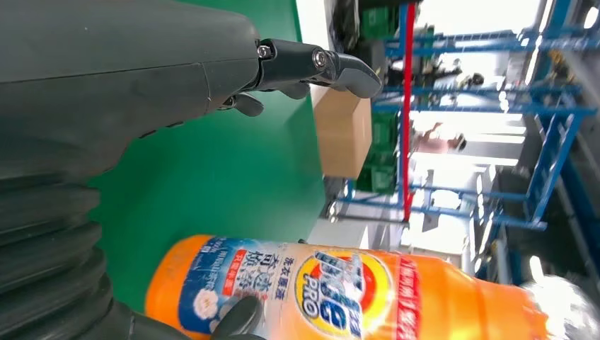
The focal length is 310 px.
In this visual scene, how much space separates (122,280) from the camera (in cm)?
40.0
